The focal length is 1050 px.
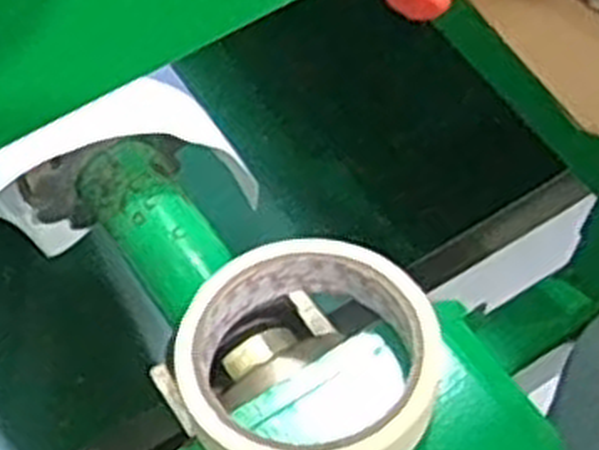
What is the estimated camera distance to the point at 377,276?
385 millimetres

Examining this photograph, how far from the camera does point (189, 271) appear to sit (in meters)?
0.463

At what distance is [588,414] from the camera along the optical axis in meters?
0.579

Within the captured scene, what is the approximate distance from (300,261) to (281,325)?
0.071m

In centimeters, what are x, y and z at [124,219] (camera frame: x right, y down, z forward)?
(-7.9, -0.2, 47.1)

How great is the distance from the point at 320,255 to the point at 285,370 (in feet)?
0.205

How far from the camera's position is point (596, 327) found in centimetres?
59.5

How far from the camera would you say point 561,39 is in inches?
22.65

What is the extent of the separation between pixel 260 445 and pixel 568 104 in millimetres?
285

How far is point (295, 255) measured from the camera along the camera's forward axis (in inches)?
15.42

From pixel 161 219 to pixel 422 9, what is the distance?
0.167m

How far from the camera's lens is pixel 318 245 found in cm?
39.1

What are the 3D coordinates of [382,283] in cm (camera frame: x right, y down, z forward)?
(3.0, 2.2, 38.5)

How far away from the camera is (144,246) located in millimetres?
470

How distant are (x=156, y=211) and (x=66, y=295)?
0.235 meters

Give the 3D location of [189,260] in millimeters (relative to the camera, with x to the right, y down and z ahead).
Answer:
(-49, 16, 463)

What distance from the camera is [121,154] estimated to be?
476 millimetres

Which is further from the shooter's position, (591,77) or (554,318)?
(554,318)

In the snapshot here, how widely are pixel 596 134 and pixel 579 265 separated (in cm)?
10.7

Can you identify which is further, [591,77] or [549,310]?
[549,310]
